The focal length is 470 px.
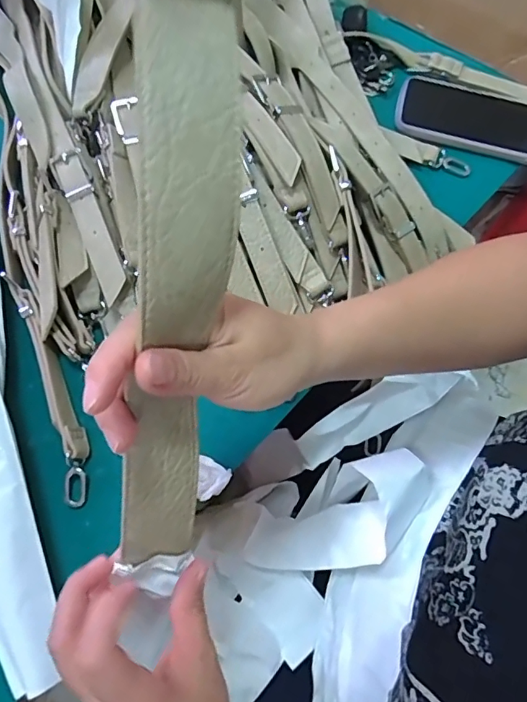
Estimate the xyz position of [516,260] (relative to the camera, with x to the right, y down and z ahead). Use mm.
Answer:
(162, -59, 303)

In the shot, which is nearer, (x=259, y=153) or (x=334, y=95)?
(x=259, y=153)

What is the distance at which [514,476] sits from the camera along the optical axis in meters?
0.25

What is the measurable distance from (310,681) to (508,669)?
0.30 metres

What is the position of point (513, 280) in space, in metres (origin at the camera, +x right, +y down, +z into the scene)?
(0.156, -0.044, 0.296)

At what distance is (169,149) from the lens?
0.563 feet

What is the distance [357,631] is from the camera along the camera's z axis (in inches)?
16.64

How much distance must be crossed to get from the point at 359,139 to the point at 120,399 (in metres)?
0.39

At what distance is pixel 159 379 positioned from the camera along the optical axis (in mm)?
190

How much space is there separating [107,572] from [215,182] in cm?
22.5

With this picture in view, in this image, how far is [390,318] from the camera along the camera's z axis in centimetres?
26.8

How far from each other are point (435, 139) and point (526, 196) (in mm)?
791

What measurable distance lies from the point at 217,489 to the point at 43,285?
0.23 metres

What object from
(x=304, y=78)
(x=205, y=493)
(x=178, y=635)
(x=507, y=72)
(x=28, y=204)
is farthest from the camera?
(x=507, y=72)

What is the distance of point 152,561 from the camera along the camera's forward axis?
284mm

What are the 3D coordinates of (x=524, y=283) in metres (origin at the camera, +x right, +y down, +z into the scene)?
(0.162, -0.043, 0.295)

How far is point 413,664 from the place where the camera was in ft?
0.82

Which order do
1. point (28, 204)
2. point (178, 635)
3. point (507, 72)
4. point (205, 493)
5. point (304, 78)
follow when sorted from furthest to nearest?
point (507, 72)
point (304, 78)
point (28, 204)
point (205, 493)
point (178, 635)

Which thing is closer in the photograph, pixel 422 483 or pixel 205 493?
pixel 205 493

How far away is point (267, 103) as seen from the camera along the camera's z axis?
0.43 meters

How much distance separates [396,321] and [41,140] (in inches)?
15.34

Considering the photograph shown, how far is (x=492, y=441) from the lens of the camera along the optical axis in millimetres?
478

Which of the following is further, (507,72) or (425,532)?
(507,72)
